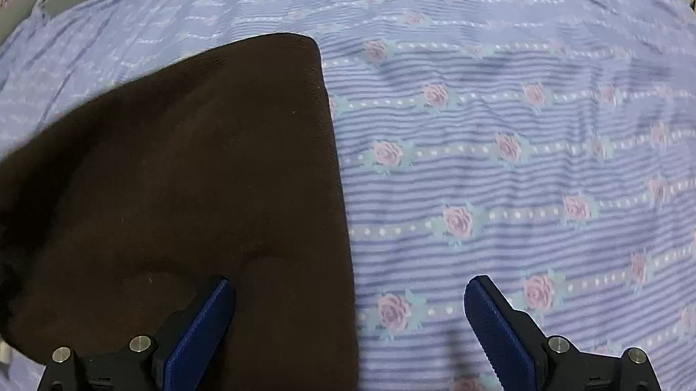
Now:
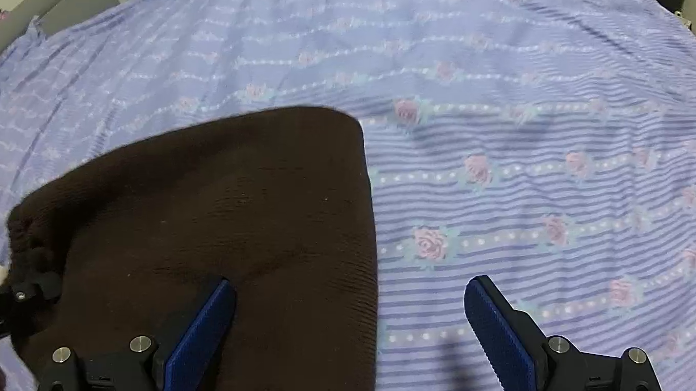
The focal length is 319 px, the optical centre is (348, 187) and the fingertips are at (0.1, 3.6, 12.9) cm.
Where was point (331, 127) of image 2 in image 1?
[292, 49]
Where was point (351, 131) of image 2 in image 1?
[309, 49]
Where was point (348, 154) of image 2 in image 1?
[312, 74]
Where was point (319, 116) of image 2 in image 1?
[281, 40]
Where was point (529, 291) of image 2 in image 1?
[477, 196]
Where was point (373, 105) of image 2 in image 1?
[347, 47]
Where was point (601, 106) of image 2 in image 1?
[563, 47]
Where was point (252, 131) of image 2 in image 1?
[220, 61]
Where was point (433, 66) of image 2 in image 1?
[403, 14]
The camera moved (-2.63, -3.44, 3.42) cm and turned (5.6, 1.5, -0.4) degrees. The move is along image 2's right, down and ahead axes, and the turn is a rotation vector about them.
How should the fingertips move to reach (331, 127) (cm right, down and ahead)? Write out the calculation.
In image 1: (292, 49)
Lens distortion: too large to triangulate
Estimated depth ≈ 15.9 cm
Right of the camera = (x − centre x) × depth ÷ focal length = (331 − 348) × 15.9 ÷ 319 = -0.8 cm
Down from the camera = (y − centre y) × depth ÷ focal length = (127 − 187) × 15.9 ÷ 319 = -3.0 cm
Offset = (right, down, depth) − fingertips = (-0.8, -3.0, 15.9) − (0.1, 3.6, 12.9) = (-0.9, -6.6, 3.0) cm
Between the fingers? no
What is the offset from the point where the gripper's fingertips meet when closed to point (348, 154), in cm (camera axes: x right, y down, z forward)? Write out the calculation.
In image 1: (312, 74)
Lens distortion: too large to triangulate
Estimated depth ≈ 15.3 cm
Right of the camera = (x − centre x) × depth ÷ focal length = (348 − 348) × 15.3 ÷ 319 = 0.0 cm
Down from the camera = (y − centre y) × depth ÷ focal length = (154 − 187) × 15.3 ÷ 319 = -1.6 cm
Offset = (right, down, depth) − fingertips = (0.0, -1.6, 15.3) − (0.1, 3.6, 12.9) = (-0.1, -5.2, 2.4) cm
Between the fingers? no
